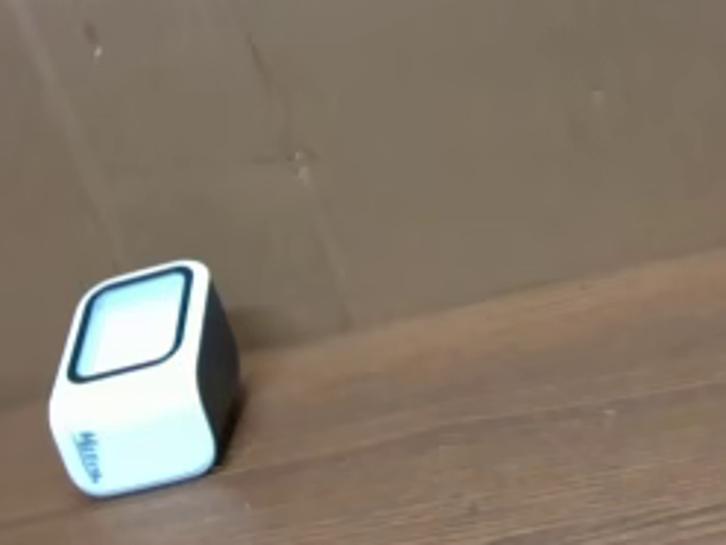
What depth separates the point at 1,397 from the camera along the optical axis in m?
0.749

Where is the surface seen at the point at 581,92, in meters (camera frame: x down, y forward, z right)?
(-0.110, 0.584, 0.135)

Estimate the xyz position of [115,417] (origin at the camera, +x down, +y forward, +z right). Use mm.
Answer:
(81, 530, -135)

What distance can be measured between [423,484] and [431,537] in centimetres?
4.5

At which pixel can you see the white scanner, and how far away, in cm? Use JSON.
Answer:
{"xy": [141, 382], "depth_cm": 53.3}

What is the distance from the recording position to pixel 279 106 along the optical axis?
62.2cm

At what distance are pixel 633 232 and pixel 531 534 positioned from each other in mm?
271

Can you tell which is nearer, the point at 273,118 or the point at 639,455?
the point at 639,455

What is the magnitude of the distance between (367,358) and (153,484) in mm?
157

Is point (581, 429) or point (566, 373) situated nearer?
point (581, 429)

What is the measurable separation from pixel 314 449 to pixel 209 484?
2.45 inches

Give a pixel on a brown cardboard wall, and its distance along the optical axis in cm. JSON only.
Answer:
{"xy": [616, 77], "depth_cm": 57.7}

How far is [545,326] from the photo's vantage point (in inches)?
22.88

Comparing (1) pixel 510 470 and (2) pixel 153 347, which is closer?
(1) pixel 510 470

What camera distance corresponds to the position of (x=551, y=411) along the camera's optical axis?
19.25 inches

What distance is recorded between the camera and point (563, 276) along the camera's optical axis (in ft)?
2.071

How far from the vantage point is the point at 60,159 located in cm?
66.3

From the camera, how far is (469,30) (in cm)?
58.3

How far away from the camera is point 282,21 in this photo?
60.1 cm
